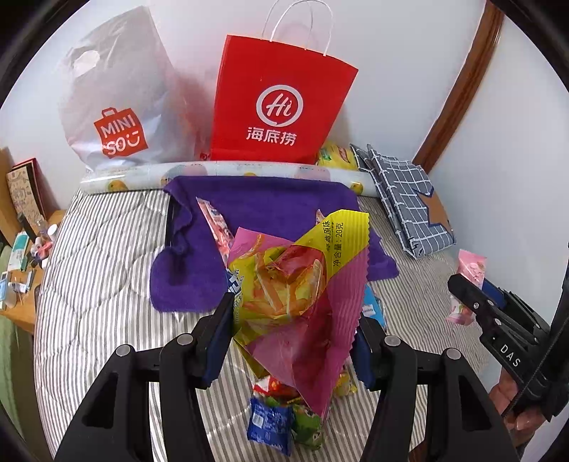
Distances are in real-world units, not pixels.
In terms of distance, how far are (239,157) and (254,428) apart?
1.440 feet

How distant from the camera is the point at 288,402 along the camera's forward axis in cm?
17.9

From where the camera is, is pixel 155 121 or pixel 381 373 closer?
pixel 381 373

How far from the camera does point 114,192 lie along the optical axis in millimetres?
303

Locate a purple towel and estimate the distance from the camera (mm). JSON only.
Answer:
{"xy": [270, 210], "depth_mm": 381}

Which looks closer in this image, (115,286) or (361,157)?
(115,286)

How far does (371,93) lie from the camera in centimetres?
45.6

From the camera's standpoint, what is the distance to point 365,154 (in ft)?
1.774

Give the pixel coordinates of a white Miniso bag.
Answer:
(114,107)

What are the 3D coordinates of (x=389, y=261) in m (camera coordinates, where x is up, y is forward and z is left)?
(-0.033, 0.348, -0.173)

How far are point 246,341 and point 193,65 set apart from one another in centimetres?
49.5

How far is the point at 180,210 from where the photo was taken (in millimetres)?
302

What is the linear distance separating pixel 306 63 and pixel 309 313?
1.230 feet

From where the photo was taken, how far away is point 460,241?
1.834ft

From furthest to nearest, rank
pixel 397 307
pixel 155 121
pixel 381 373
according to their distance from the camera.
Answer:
1. pixel 397 307
2. pixel 155 121
3. pixel 381 373

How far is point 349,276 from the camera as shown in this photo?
94 mm

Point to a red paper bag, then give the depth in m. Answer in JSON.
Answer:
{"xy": [281, 107], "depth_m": 0.339}

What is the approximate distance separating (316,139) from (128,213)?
0.379 m

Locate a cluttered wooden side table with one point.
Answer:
(21,270)

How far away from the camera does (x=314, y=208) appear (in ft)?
1.364

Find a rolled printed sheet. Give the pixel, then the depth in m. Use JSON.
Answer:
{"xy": [221, 171], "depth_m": 0.351}

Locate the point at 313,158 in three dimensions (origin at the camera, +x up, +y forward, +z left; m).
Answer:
(0.181, 0.450, -0.053)
